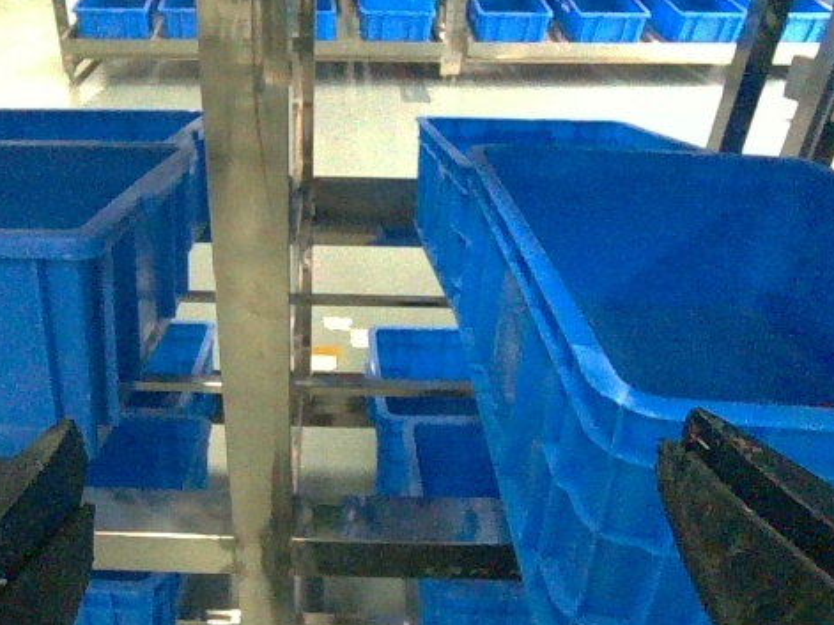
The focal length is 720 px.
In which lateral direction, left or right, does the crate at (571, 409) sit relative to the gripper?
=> Going by the photo, right.
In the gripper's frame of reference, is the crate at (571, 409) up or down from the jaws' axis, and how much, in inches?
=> Move the gripper 6.4 in down.
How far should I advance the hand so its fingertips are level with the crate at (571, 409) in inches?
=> 7.2 in in the pointing direction.
